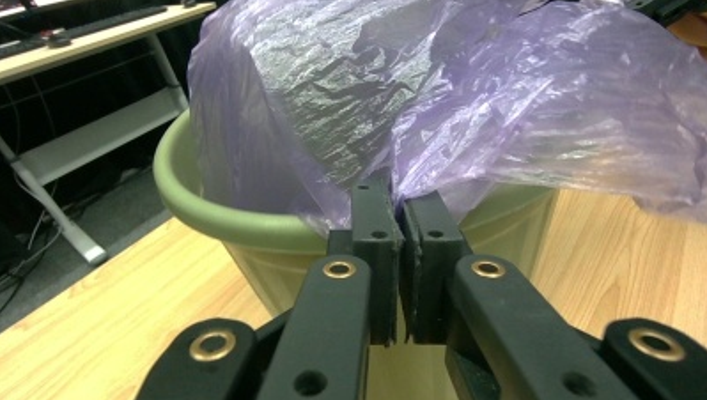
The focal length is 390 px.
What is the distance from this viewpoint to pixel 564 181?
112 millimetres

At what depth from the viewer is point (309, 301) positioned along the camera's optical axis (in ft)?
0.211

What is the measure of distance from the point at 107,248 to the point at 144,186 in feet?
1.541

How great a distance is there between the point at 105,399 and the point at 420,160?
0.339 meters

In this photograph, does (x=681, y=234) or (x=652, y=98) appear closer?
(x=652, y=98)

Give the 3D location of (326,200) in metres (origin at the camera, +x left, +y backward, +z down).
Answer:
(0.008, -0.115, 0.000)

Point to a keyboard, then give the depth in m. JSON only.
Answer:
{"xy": [110, 22], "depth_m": 1.542}

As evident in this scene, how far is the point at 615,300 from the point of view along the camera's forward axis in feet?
0.973

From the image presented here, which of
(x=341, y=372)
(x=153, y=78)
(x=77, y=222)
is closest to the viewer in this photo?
(x=341, y=372)

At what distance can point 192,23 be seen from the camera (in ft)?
6.582

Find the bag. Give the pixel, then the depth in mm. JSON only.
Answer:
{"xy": [516, 107], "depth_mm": 125}

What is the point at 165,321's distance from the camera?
1.187ft

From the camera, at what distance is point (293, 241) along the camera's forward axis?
0.115 meters

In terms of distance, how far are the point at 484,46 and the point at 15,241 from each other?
71.11 inches

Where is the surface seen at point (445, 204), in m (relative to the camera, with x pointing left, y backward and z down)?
(-0.025, -0.105, 0.001)

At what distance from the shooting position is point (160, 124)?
196.5cm

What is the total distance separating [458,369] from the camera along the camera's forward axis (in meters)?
0.073

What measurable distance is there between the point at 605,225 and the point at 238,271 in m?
0.366

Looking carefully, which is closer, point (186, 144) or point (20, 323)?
point (186, 144)
